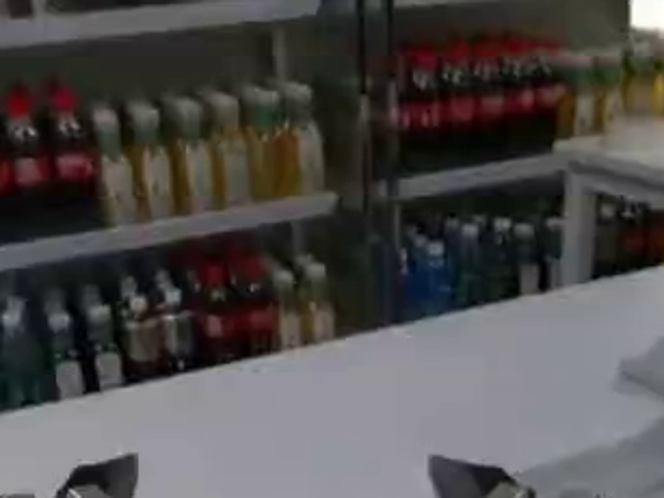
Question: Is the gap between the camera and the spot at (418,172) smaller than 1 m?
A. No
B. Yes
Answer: A

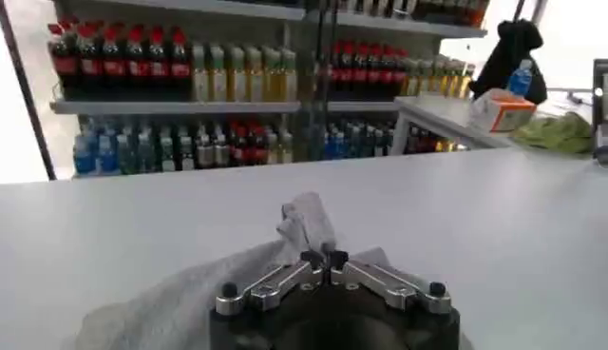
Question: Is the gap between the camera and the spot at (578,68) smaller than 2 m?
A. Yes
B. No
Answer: B

